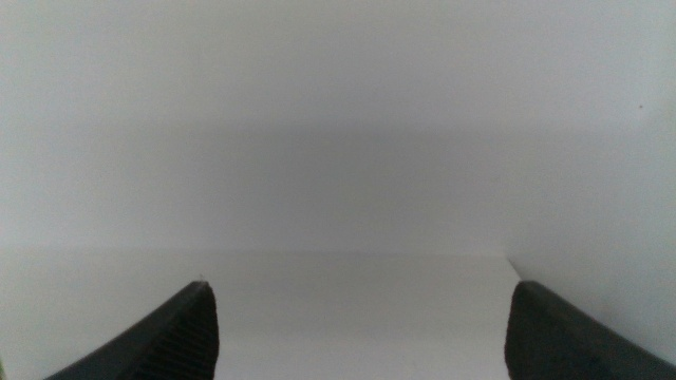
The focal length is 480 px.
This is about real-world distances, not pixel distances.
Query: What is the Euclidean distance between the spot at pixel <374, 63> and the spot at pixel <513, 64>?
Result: ~18.1 cm
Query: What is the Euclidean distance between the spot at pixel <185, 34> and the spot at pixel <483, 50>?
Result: ~38.5 cm
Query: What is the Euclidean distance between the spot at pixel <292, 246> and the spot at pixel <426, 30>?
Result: ~35.2 cm
